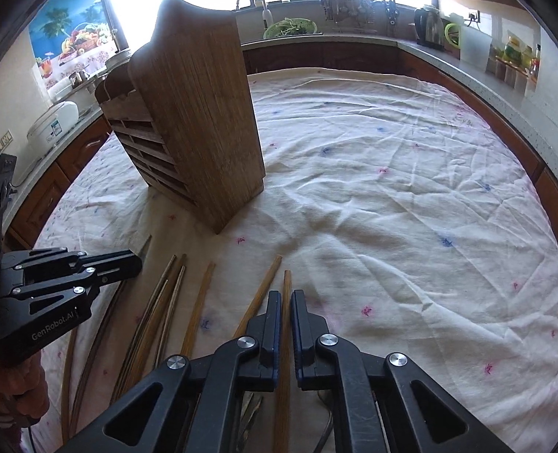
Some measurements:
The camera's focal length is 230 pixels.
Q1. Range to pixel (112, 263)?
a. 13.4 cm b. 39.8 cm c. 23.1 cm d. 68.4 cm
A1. a

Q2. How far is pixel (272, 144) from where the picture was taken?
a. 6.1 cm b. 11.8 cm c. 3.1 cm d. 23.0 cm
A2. d

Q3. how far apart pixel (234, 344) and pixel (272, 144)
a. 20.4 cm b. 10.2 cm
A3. a

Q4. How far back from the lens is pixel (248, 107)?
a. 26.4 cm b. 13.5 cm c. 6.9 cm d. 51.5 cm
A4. b

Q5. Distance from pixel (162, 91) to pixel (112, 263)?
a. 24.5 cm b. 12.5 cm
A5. b

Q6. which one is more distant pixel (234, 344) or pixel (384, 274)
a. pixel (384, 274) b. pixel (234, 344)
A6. a

